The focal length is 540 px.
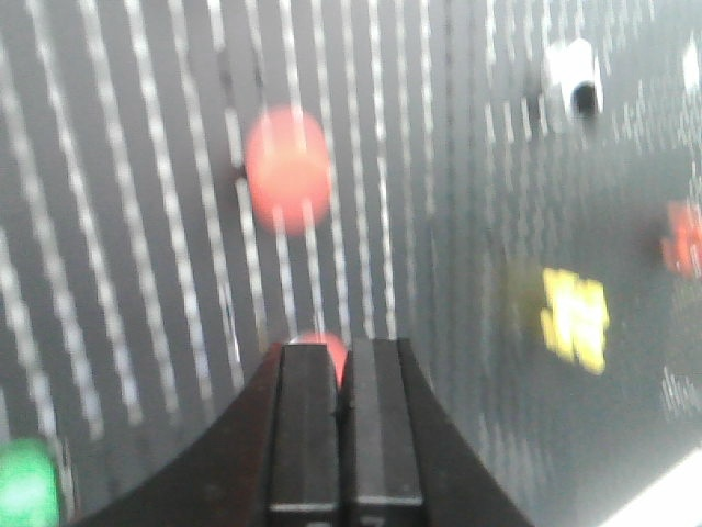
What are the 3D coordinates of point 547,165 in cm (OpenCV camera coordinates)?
(13.8, -4.9, 36.1)

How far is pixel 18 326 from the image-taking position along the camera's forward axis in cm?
21.0

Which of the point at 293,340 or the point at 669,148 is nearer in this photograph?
the point at 293,340

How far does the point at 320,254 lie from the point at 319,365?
0.577 feet

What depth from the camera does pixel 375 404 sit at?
90mm

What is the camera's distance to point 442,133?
0.30m

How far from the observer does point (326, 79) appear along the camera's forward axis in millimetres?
256

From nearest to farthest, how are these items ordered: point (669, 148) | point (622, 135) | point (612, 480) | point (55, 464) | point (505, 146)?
point (55, 464) < point (505, 146) < point (622, 135) < point (669, 148) < point (612, 480)

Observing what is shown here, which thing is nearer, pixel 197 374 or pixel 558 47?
pixel 197 374

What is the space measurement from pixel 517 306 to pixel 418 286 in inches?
3.83

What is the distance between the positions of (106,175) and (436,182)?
17.5 centimetres

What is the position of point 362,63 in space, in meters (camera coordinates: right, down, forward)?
(0.011, -0.086, 0.264)

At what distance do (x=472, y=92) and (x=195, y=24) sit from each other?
6.29 inches

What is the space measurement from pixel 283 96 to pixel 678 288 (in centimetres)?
43.8

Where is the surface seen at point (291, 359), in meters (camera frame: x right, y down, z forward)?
(-0.009, 0.023, 0.105)

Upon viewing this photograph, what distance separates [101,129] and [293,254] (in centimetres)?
10.4

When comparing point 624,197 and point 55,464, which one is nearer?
point 55,464

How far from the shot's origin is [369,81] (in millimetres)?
269

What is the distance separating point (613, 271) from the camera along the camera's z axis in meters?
0.44

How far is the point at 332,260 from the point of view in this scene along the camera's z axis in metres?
0.28

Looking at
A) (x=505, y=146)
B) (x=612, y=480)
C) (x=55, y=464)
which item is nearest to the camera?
(x=55, y=464)

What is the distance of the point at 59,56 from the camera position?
198 millimetres

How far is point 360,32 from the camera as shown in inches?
10.25
